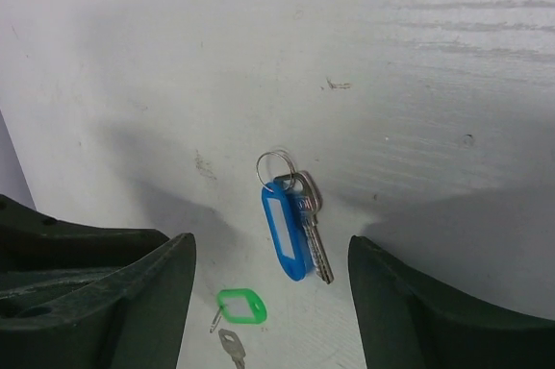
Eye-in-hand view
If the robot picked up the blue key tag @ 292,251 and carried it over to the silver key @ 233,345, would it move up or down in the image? Down
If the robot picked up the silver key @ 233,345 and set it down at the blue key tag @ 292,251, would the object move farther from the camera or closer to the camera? Closer
